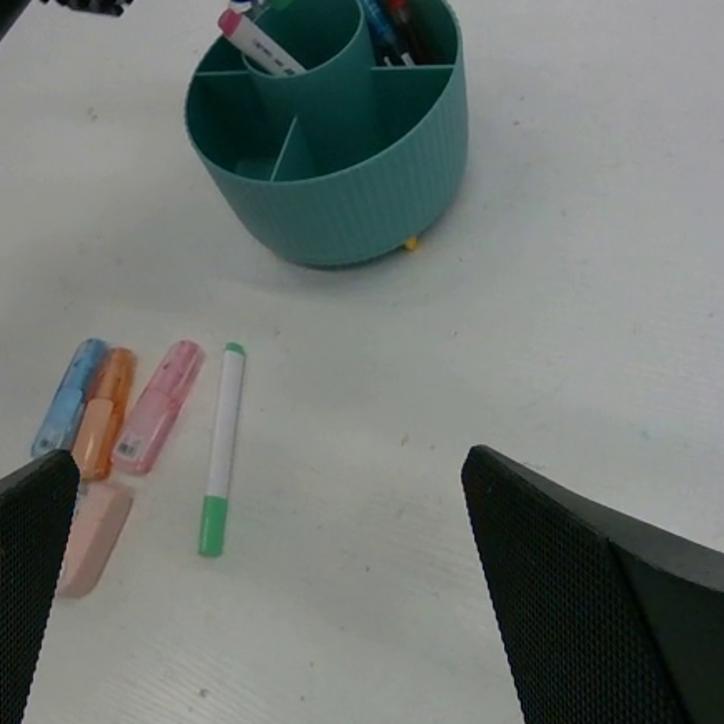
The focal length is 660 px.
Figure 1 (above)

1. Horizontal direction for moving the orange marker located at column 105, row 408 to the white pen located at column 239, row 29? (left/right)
right
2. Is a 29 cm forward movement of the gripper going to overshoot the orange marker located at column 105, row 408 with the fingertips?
yes
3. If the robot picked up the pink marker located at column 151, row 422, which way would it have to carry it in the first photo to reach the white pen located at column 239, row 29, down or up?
up
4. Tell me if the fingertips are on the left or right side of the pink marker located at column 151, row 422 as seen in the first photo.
right
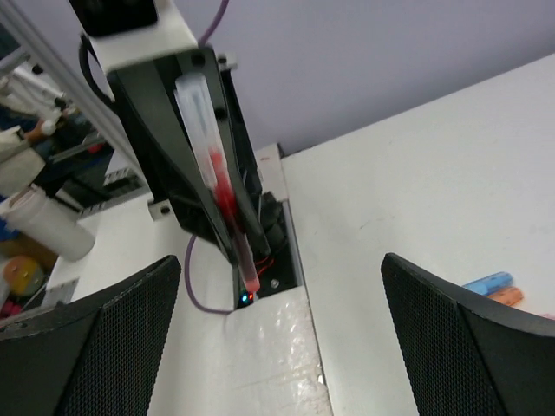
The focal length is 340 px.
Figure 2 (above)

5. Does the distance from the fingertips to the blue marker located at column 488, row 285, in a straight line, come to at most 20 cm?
no
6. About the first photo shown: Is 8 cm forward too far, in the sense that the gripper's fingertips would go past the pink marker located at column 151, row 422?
no
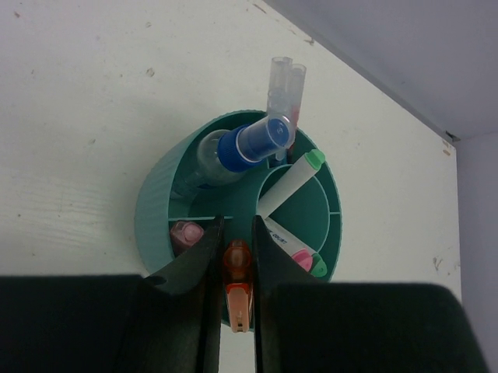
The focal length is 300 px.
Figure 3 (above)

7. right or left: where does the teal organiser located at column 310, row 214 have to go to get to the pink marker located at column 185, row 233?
left
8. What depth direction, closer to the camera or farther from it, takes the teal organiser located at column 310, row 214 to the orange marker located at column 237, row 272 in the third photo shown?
closer
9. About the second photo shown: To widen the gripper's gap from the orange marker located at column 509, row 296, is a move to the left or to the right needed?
left
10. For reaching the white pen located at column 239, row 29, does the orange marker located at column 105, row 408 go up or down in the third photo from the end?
up
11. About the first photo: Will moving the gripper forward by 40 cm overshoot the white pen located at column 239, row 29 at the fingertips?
yes
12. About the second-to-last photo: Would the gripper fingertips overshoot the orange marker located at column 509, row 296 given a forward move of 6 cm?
no
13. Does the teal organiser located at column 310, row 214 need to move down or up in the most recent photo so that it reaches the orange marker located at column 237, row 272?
down
